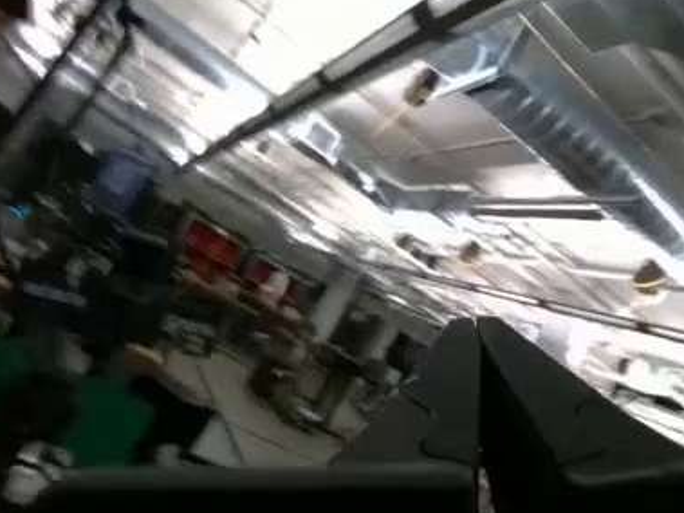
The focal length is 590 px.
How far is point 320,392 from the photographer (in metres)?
4.745

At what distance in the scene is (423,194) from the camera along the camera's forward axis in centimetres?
511.0

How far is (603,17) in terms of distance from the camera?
1769 millimetres

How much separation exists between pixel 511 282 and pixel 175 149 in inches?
118.42

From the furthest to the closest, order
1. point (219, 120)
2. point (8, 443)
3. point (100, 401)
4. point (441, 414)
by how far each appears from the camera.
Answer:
point (219, 120)
point (100, 401)
point (8, 443)
point (441, 414)

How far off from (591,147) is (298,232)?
8.913ft

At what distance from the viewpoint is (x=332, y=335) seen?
15.946ft

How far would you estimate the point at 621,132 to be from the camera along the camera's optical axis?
2.747 metres

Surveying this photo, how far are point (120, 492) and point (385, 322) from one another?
16.243ft

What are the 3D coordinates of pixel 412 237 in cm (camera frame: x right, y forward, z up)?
(63.0, 510.9, 16.7)

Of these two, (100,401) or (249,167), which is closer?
(100,401)

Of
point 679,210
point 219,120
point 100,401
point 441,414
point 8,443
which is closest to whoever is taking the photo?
point 441,414

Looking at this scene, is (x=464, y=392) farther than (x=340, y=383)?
No

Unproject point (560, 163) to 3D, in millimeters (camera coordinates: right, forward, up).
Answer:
(1149, 2965, 489)

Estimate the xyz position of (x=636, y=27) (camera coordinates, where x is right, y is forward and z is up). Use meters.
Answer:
(0.917, 1.720, 0.712)

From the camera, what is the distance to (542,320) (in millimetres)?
4716

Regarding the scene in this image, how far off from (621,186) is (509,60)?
36.60 inches

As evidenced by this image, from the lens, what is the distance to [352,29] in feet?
10.864

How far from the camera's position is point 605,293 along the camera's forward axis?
172.76 inches

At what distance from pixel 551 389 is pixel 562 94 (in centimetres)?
287.2

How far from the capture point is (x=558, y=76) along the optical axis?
2641 millimetres

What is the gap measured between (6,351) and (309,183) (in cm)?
349.7

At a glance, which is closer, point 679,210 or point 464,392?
point 464,392
